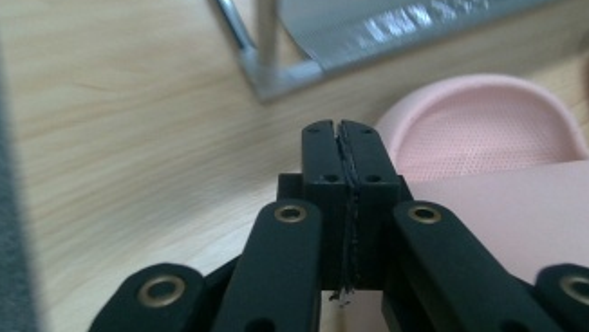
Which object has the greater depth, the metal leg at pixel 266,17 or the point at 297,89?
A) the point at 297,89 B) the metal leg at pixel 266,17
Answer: A
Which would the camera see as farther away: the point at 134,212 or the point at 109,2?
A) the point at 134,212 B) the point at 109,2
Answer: B
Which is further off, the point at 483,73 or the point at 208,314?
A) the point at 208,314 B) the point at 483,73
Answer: B
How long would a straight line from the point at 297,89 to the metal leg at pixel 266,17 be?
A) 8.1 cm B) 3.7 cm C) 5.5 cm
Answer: C
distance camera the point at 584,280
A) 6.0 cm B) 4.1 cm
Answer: A
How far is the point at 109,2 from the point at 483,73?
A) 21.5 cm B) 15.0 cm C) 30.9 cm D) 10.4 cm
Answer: A
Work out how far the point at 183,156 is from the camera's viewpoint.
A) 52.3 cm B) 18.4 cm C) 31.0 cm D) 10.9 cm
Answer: B
